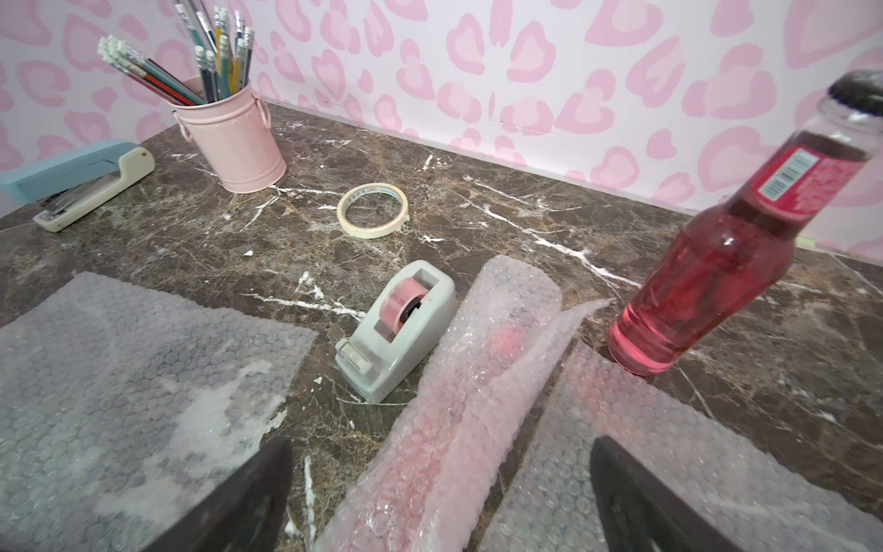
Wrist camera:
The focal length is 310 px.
With the origin at the bubble wrap roll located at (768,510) and x increasing to the left in the image, is the bubble-wrap tube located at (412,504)'s x coordinate negative or positive?
[A] negative [B] positive
B
If the bubble-wrap tube were exchanged with the bubble wrap roll, would the bubble-wrap tube have to travel leftward in the camera's view?
[A] yes [B] no
B
After mirroring the image horizontally, which of the two has the larger x coordinate, the bottle located at (731,251) or the tape dispenser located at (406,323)?
[A] the tape dispenser [B] the bottle
A
Suppose something hits the tape dispenser on the side next to the bottle located at (731,251). Does the tape dispenser move left or right in the image?
[A] right [B] left
B
If the tape dispenser were moved to exactly where the bubble-wrap tube is, would it look bigger in the photo?
[A] yes [B] no
A
